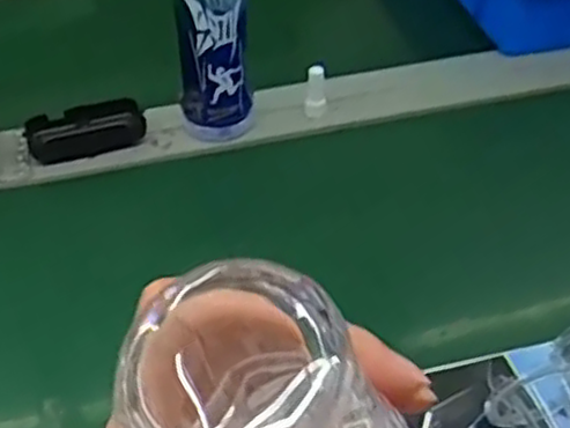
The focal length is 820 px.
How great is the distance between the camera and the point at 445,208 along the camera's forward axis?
100.6 centimetres

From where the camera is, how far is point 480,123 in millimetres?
903

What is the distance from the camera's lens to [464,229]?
101.9cm

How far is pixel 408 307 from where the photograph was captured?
112.6 cm

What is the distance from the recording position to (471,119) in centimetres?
90.4

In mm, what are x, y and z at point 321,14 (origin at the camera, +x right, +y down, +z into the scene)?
(54, -300, 1288)

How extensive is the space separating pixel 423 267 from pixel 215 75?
45.0 centimetres

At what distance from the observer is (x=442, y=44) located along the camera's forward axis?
109.1 cm

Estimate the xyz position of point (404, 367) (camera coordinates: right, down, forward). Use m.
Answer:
(0.031, 0.040, 0.214)

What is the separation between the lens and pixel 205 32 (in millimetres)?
725

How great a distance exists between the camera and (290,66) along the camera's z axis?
1.367 metres

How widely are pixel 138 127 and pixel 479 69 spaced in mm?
377

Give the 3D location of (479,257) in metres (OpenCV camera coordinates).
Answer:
(0.241, 0.056, 1.035)

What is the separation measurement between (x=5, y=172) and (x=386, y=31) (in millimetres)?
627

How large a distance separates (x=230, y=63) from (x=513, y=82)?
348 mm

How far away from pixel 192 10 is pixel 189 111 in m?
0.102

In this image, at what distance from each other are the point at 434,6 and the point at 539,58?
193mm

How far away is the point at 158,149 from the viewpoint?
30.89 inches
